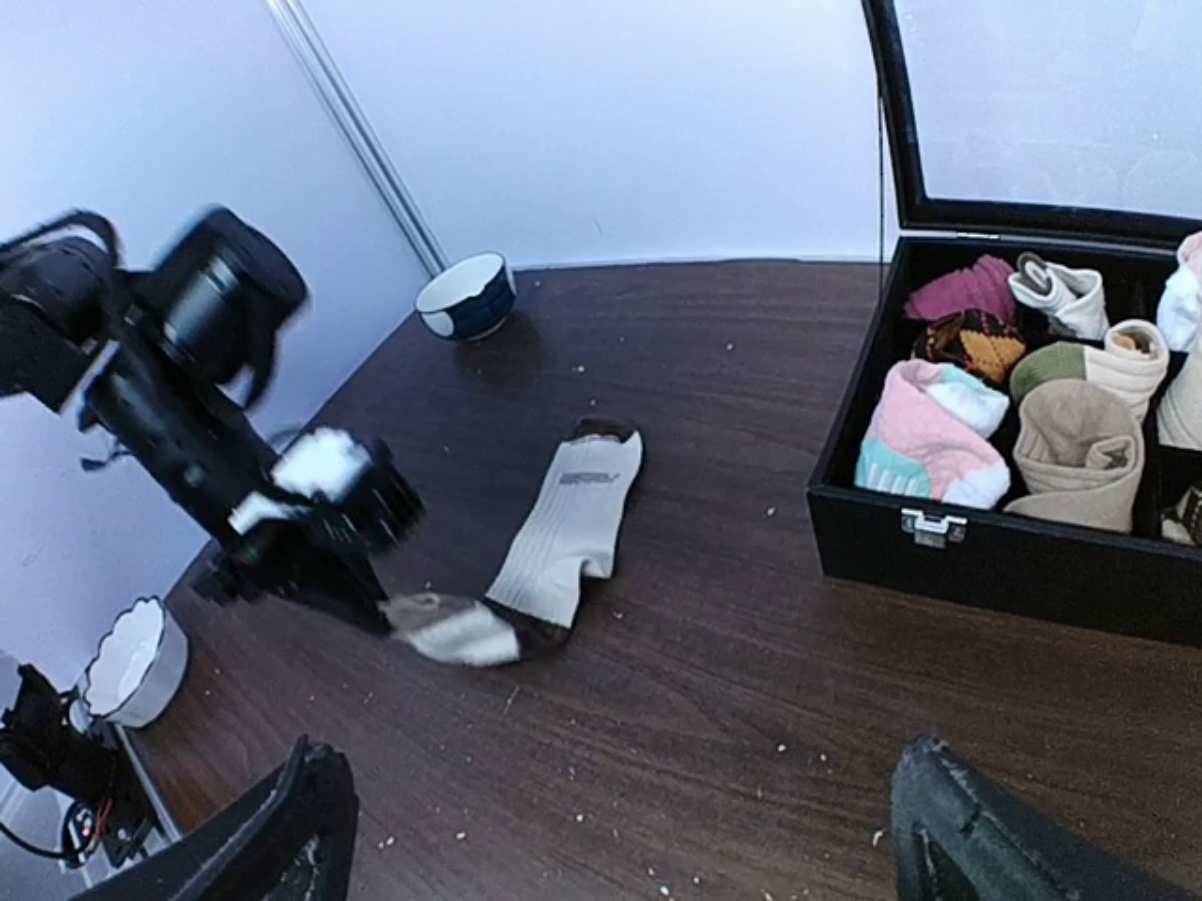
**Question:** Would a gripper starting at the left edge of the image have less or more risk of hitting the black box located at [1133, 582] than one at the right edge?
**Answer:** Less

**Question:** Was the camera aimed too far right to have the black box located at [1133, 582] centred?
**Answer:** No

